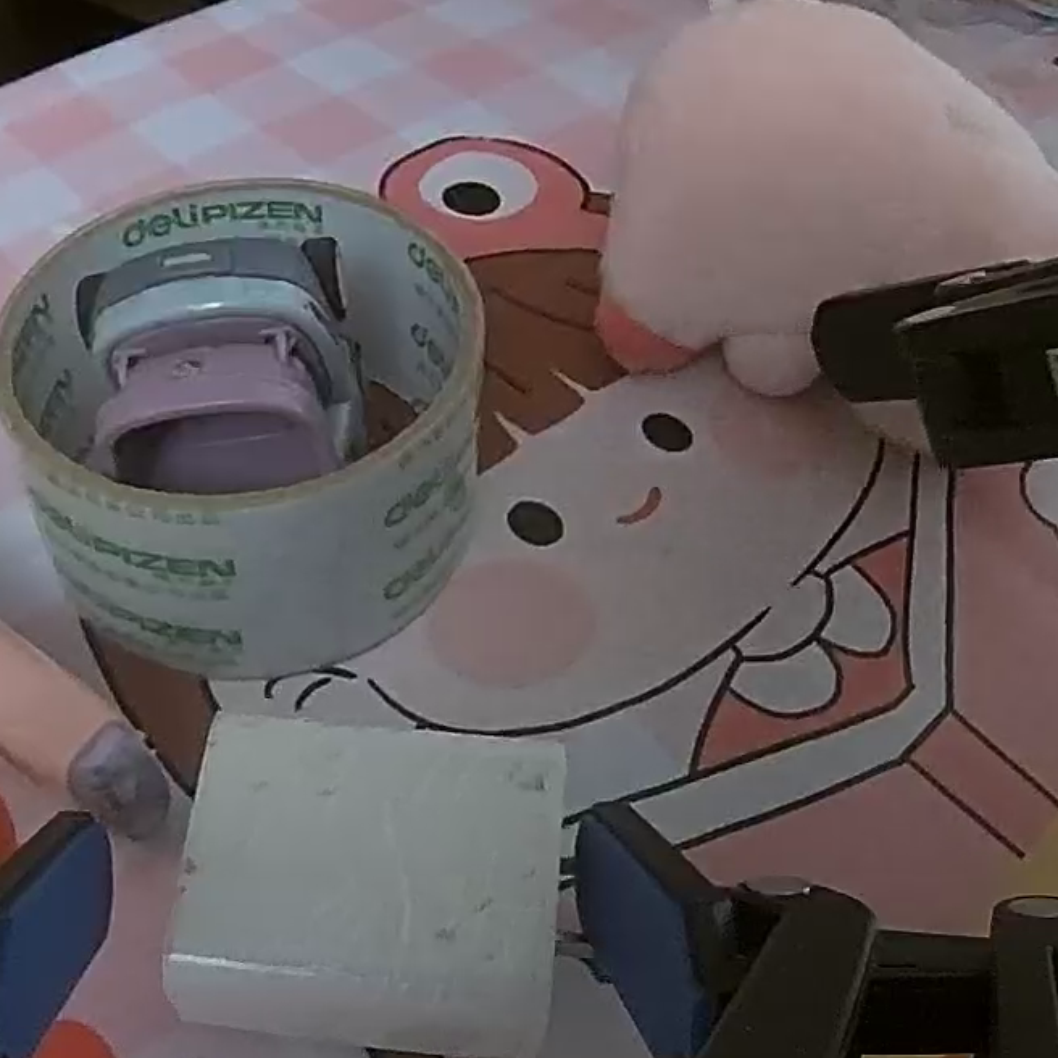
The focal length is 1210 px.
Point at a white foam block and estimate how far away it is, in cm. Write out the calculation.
Location: (370, 881)
Endpoints: (184, 871), (553, 903)
Apparent span = √((553 - 184)² + (903 - 871)²) = 370 px
True span ≈ 4.9 cm
Distance from the camera = focal length · true span / apparent span = 1210 · 4.9 / 370 = 16.0 cm
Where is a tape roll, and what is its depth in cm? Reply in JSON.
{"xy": [236, 583], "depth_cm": 18.3}
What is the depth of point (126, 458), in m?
0.179
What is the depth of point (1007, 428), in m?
0.135
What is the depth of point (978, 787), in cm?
18.4
